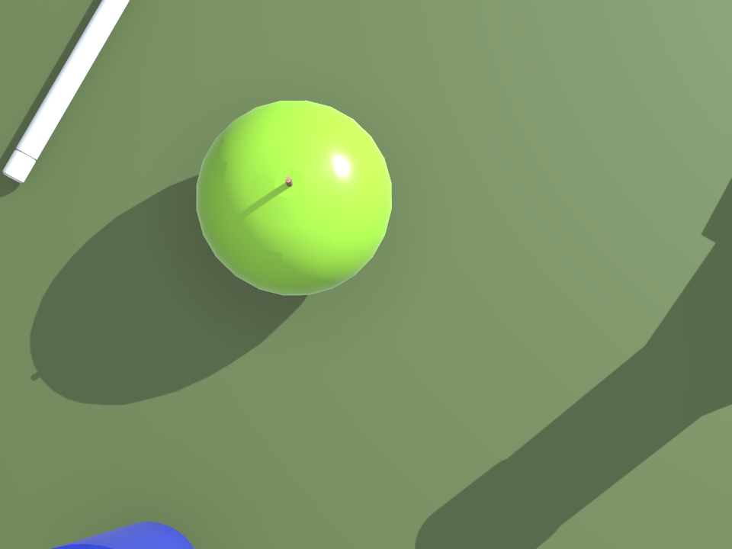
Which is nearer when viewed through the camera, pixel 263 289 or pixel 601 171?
pixel 263 289

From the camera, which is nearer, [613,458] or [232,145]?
[232,145]

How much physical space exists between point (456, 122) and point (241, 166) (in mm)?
119

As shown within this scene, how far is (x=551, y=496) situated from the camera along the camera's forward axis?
461 mm

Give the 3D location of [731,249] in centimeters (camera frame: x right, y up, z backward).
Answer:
(16.5, 1.1, -47.1)

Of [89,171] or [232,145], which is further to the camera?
[89,171]

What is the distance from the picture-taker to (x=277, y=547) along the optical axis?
0.458 metres

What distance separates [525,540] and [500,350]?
3.32 inches

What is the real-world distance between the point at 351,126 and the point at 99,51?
132mm

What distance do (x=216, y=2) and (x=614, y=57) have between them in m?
0.183

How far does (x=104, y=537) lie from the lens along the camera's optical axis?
371 millimetres

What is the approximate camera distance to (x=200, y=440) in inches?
18.14

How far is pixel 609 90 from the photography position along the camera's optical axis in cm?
47.6

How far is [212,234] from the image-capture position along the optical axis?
41.3 cm

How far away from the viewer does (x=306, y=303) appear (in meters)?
0.466

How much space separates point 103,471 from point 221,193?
144 millimetres

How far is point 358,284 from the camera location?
467mm

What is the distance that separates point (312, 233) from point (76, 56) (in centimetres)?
15.0

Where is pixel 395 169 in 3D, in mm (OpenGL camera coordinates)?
(13, 47, -472)

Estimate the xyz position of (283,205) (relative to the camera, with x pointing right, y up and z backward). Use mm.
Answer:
(-31, 26, -395)

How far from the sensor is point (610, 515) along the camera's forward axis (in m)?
0.461
